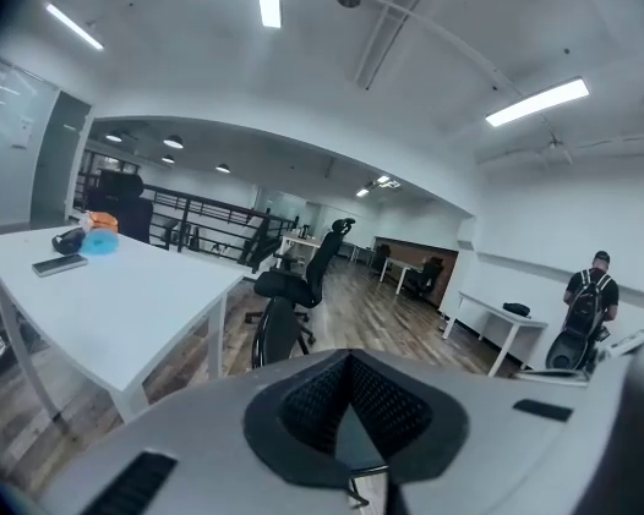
Q1. Not the pixel distance, the real one: how far is the point at (449, 185) from the point at (481, 337)? [feet] Round it. Number only.
A1. 9

Q2. Give me the direct distance from the point at (263, 242) to the point at (311, 334). [feet] Round it. Number only.
A2. 6

Q3. What distance is the point at (244, 344) from the camera at? [feet] Round it. Number only.
A3. 5

Q4. Of the two, the point at (481, 337) and the point at (311, 334), which is closest to the camera?
A4. point at (311, 334)

Q5. Quick check: how far is the point at (448, 143) from the point at (244, 344)? [feet] Round it. Number only.
A5. 14

Q6. What's the distance to the point at (263, 242) from the camera position? [feet] Round it. Number only.
A6. 9

